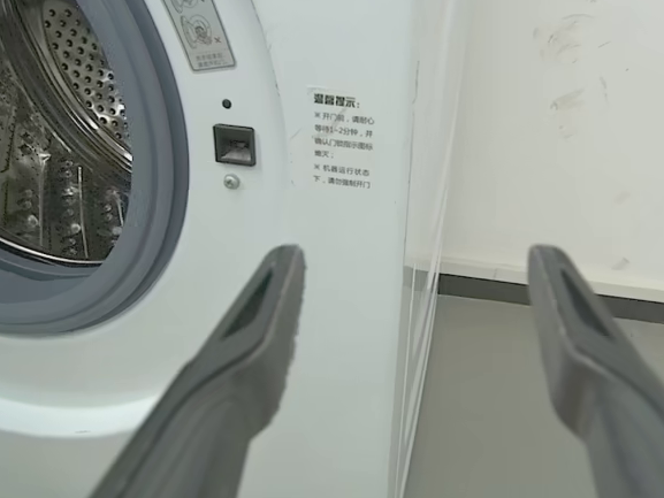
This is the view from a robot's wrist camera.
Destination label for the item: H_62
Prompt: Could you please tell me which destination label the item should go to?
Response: H_62

Prompt: How long would a straight line from the spot at pixel (349,452) to the machine at (17,110) be (metres)? Tell me briefly.
Response: Approximately 0.604 m.

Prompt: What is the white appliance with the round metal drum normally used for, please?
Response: Washing clothes

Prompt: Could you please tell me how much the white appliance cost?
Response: I'm sorry, but I can't tell its price from a photo.

Prompt: Where along the depth axis is the spot at pixel (349,452), counting from the camera (metres)? Tell me briefly.
Response: I'd say 0.395 m.

Prompt: Camera distance of the spot at pixel (319,156) (metres)? Tell me briefly.
Response: Looks like 0.288 m.

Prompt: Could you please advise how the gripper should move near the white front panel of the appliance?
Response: Slowly, without scratching it

